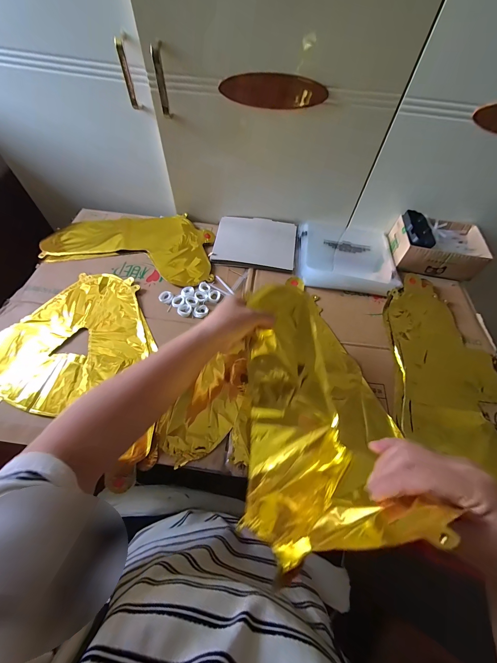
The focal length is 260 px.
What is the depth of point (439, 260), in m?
0.582
